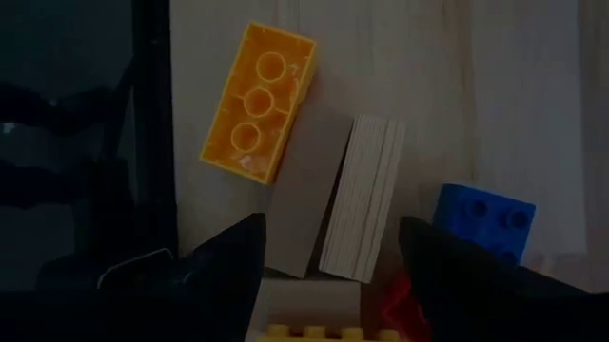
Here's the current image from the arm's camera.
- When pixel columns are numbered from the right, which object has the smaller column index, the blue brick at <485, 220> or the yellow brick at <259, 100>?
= the blue brick
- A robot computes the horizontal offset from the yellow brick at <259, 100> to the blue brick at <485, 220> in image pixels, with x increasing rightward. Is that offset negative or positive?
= positive
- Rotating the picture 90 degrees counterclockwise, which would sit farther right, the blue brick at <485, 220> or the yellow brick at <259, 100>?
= the blue brick
